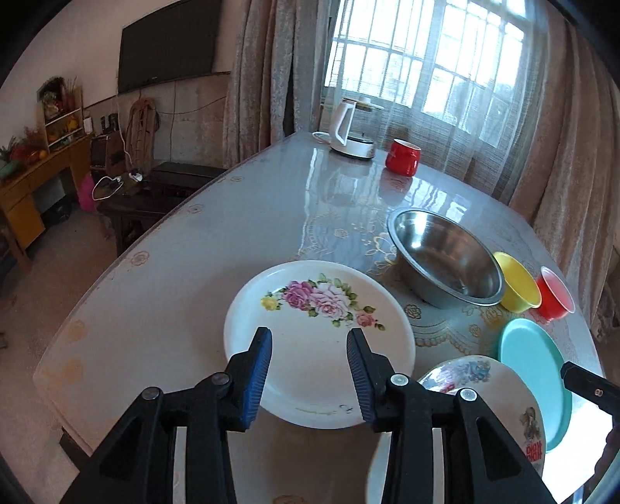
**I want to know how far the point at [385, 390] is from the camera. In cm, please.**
7.3 cm

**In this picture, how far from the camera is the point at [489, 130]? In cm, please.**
73.0 cm

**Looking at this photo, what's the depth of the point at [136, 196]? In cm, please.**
109.9 cm

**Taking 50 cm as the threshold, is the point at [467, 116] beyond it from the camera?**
yes

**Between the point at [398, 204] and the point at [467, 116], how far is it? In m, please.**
0.862 m

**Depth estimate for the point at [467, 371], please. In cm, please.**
15.4 cm

